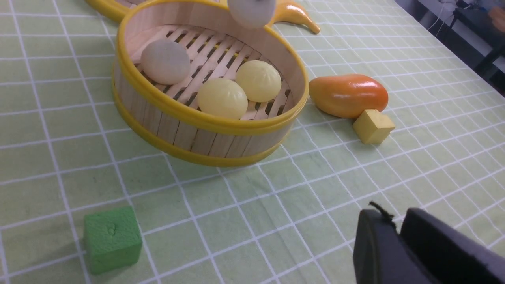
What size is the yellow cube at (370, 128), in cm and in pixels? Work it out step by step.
Physical size ≈ 4.9 cm
Endpoints: (360, 139), (385, 114)
Size in the image = sqrt((385 - 360)^2 + (139 - 114)^2) = 35 px
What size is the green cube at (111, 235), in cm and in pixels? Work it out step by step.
Physical size ≈ 4.5 cm
Endpoints: (106, 211), (118, 267)
Size in the image = sqrt((118 - 106)^2 + (267 - 211)^2) = 57 px
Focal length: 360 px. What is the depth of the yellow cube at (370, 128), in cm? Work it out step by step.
Distance = focal length * physical size / size in the image = 360 * 4.9 / 35 = 50.4 cm
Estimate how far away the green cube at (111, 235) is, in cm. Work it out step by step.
Distance = focal length * physical size / size in the image = 360 * 4.5 / 57 = 28.4 cm
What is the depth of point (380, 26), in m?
0.85
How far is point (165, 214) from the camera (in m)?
0.32
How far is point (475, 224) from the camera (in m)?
0.48
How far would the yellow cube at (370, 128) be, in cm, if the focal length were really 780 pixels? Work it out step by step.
Distance = focal length * physical size / size in the image = 780 * 4.9 / 35 = 109.2 cm
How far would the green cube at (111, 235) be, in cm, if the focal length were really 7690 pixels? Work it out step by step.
Distance = focal length * physical size / size in the image = 7690 * 4.5 / 57 = 607.1 cm
